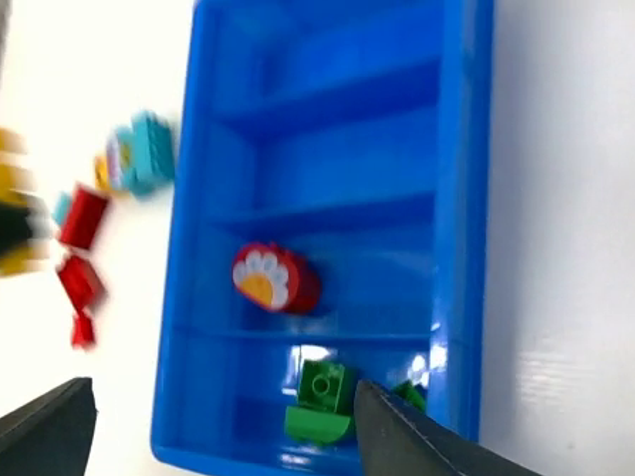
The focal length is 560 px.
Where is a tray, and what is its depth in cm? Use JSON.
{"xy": [337, 103], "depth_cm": 38.5}
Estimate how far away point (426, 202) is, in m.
0.33
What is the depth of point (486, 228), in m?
0.34
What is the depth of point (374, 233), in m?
0.39
